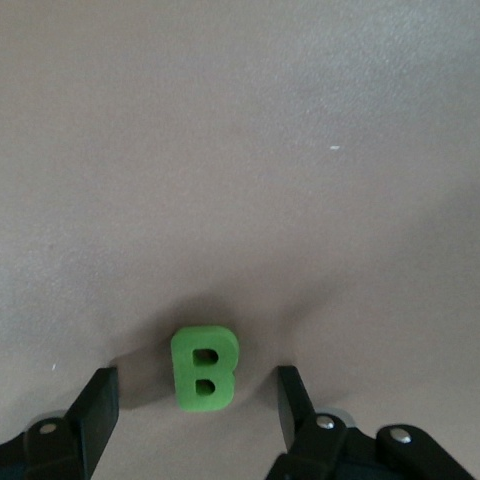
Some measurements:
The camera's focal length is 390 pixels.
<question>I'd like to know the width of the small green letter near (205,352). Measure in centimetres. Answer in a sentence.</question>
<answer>Side to side, the width of the small green letter near (205,352) is about 2.2 centimetres.</answer>
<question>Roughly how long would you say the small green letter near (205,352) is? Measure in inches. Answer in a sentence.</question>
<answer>End to end, the small green letter near (205,352) spans about 1.3 inches.</answer>
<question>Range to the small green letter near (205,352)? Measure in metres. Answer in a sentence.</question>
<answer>The depth of the small green letter near (205,352) is 0.146 metres.</answer>
